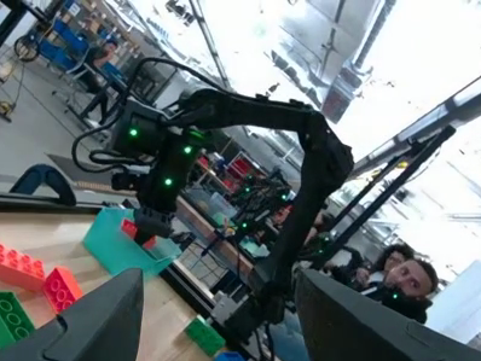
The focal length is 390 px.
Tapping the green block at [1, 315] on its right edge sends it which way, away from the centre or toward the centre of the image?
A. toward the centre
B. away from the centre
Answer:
B
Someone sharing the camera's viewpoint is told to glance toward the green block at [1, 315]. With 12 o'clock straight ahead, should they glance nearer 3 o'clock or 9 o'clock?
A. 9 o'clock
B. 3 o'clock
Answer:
A
